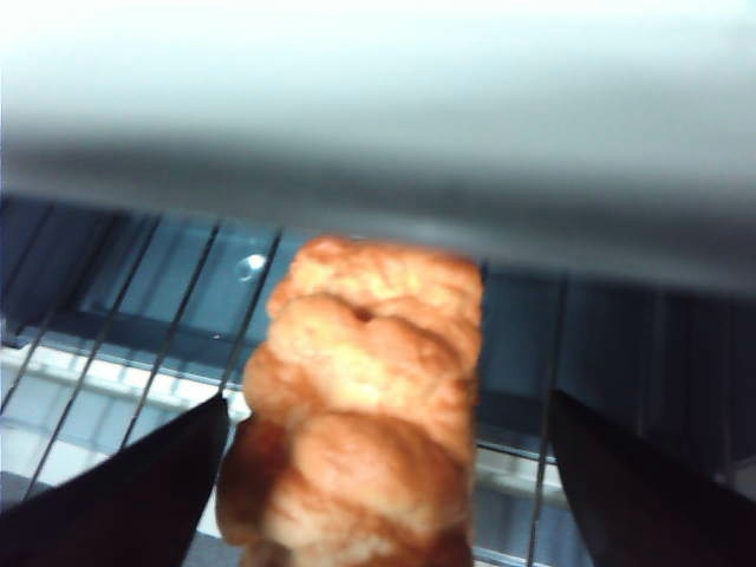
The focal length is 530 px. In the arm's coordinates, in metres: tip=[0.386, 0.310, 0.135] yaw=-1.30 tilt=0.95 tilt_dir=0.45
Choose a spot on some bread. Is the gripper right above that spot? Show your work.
Bread: at (347, 469)
Spot straight below the gripper: (391, 409)
Gap right in the image ≈ -0.003 m
Gap up in the image ≈ -0.018 m
Image right, in the arm's axes = (cos(yaw), sin(yaw)) = (cos(-1.30), sin(-1.30)) = (0.267, -0.964)
Image up, in the arm's axes = (-sin(yaw), cos(yaw)) = (0.964, 0.267)
Move = gap right × image right + gap up × image up = -0.003 × (0.267, -0.964) + (-0.018) × (0.964, 0.267) = (-0.018, -0.002) m
Target = tip + move = (0.386, 0.310) + (-0.018, -0.002) = (0.368, 0.308) m
Length of the move = √((-0.018)² + (-0.002)²) = 0.018 m
Lined up (within 0.02 m)? 0.018 < 0.02, so yes
